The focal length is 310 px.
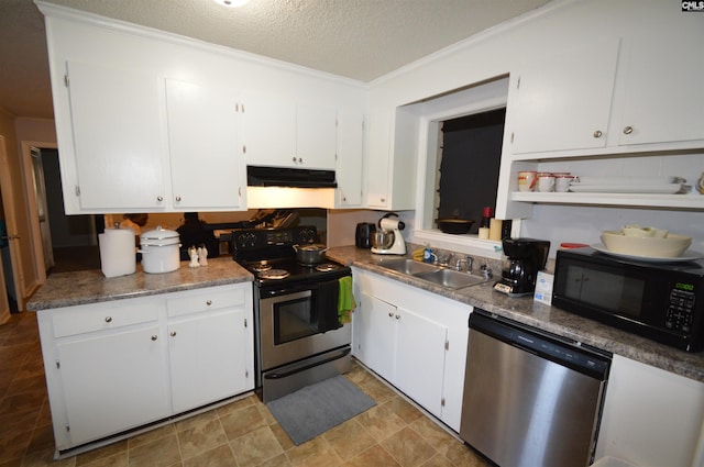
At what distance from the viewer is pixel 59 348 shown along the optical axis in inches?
64.3

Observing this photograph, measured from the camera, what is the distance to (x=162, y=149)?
6.65 ft

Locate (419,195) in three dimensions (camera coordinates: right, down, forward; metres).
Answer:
(0.63, -0.36, 2.85)

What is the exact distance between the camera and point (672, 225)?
59.7 inches

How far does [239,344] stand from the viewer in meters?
2.15

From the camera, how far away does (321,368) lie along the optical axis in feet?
8.05

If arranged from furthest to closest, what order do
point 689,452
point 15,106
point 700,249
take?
1. point 15,106
2. point 700,249
3. point 689,452

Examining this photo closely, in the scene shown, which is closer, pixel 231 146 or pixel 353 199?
pixel 231 146

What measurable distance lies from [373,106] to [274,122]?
0.94 meters

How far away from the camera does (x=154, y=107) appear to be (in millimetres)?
1978

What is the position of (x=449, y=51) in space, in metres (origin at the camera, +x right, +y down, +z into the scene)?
(0.66, -1.24, 2.08)

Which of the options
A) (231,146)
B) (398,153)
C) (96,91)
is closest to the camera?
(96,91)

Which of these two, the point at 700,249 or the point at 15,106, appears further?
the point at 15,106

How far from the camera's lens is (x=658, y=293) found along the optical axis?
119 centimetres

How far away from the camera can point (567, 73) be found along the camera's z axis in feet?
5.07

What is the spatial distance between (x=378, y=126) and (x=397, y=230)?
945mm

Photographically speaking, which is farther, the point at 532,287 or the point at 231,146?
the point at 231,146

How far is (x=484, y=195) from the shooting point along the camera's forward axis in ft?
8.30

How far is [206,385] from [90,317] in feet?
2.69

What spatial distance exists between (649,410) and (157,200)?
2.73m

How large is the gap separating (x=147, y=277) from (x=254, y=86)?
155 cm

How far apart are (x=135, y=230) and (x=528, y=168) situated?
2840mm

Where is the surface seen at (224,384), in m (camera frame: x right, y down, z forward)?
(-0.88, 1.05, 2.14)
